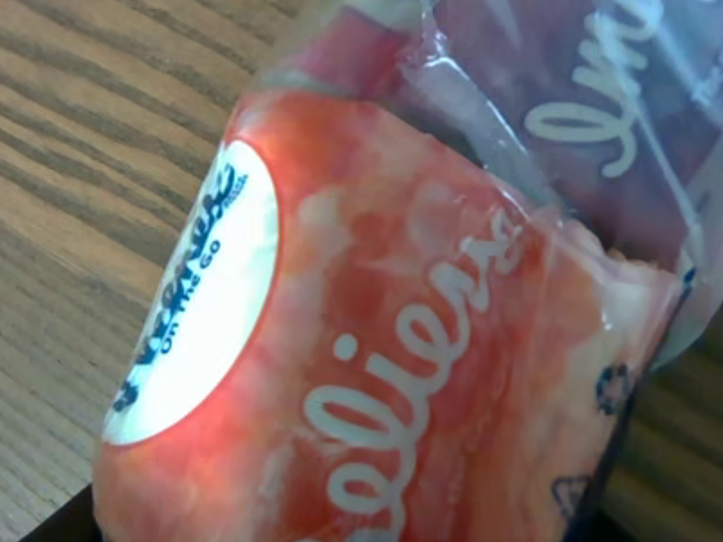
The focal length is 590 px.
Which one is more in the foreground, the spot at [678, 470] or the spot at [509, 447]?
=> the spot at [509, 447]
Pick the nearer of the spot at [543, 269] and the spot at [45, 218].
=> the spot at [543, 269]
In this picture, how far from the camera is the spot at [547, 476]?
=> 6.4 centimetres
